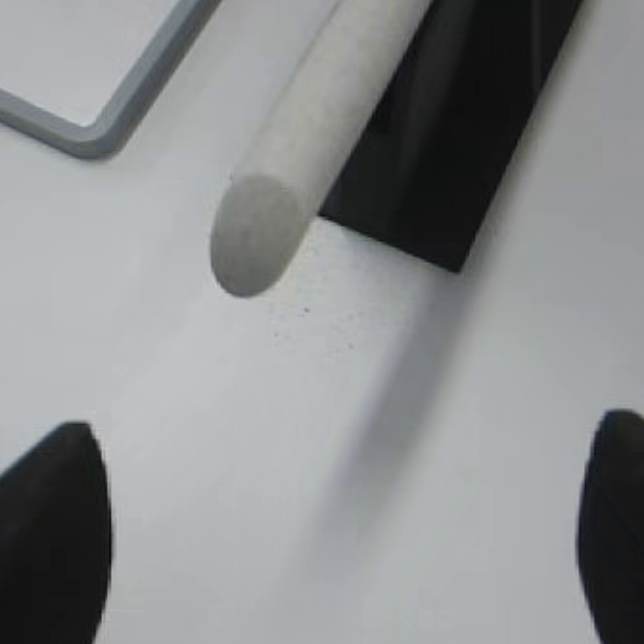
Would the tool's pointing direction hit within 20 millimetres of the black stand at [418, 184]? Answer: Nope
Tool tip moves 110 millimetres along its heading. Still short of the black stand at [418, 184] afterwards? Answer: Yep
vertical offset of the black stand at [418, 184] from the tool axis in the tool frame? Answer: Down 33 millimetres
